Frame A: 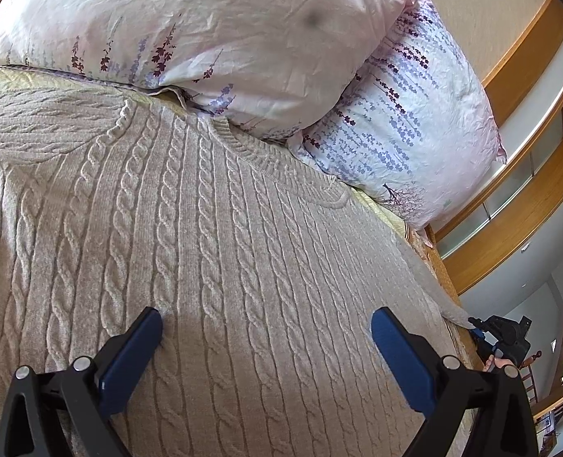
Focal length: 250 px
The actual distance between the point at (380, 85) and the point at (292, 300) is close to 356 mm.
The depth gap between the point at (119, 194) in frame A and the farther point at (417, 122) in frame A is 215 mm.
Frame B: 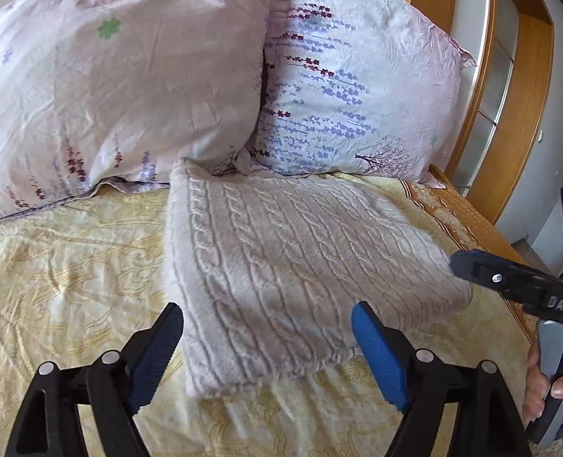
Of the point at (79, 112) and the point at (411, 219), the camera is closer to the point at (79, 112).
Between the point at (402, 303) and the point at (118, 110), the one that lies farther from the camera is the point at (118, 110).
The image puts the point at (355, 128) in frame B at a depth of 353 mm.
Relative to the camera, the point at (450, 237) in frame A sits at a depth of 1440 mm.
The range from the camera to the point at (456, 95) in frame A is 324 mm.
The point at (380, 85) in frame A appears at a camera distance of 331 mm.
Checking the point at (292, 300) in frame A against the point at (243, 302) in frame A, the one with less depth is the point at (243, 302) in frame A.
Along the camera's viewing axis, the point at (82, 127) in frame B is 184 mm out.
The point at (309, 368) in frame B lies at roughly 144 mm from the camera.
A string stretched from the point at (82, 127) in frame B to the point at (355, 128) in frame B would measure 361 mm.
